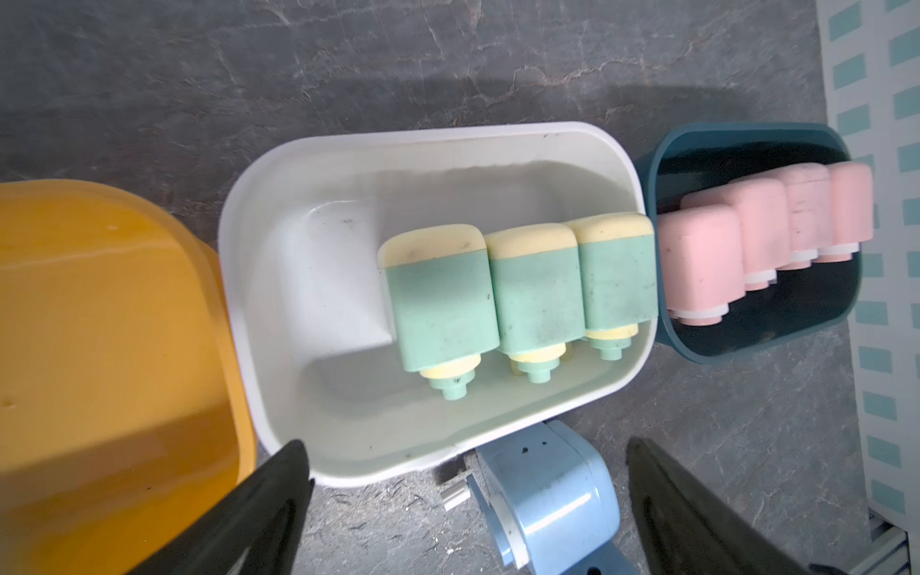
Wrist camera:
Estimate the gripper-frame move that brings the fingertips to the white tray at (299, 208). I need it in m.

Move the gripper 0.102 meters to the left, 0.034 meters up and 0.136 meters forward.

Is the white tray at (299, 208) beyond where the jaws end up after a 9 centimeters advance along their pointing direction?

yes

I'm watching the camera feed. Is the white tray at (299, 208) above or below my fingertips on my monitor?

In the image, the white tray at (299, 208) is above the fingertips.

